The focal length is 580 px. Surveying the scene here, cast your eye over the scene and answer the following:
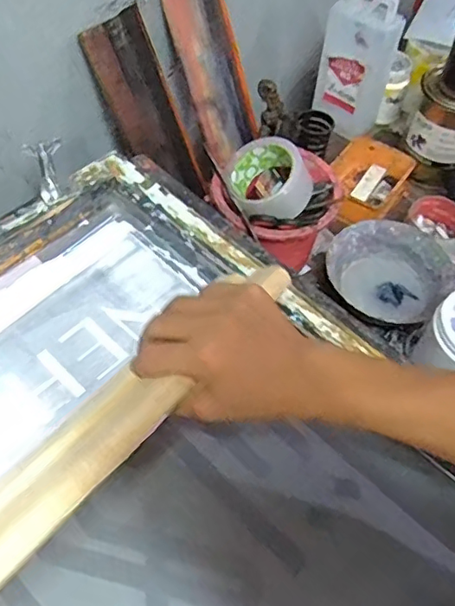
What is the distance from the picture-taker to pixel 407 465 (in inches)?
18.73

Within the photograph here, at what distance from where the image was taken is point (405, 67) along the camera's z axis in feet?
2.935

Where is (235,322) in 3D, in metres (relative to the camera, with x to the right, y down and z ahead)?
(0.005, 0.013, 0.368)

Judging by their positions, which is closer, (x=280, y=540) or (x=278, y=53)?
(x=280, y=540)

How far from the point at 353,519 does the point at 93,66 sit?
53.7cm

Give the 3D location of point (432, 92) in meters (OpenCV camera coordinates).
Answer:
(0.281, -0.287, 0.788)

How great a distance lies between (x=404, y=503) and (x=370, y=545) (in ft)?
0.153

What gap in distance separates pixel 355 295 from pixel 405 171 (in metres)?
0.247

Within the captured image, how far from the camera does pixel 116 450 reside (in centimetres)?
35.6

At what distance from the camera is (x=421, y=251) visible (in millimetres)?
743

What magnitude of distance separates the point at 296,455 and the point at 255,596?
109 mm

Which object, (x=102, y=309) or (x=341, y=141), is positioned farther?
(x=341, y=141)

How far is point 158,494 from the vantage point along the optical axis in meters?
0.451

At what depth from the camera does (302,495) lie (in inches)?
17.97

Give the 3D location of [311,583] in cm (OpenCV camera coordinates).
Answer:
(6.1, 20.4, 42.2)

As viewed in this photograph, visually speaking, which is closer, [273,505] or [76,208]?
[273,505]

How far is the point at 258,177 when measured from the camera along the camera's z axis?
0.743 metres

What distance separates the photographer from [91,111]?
716 mm

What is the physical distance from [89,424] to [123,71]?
442 mm

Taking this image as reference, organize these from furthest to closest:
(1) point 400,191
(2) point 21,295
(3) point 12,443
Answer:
(1) point 400,191 > (2) point 21,295 > (3) point 12,443

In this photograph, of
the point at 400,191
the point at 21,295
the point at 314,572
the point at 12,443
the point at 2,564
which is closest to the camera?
the point at 2,564

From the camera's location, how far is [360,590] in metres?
0.418

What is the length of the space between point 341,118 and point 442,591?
70.3cm
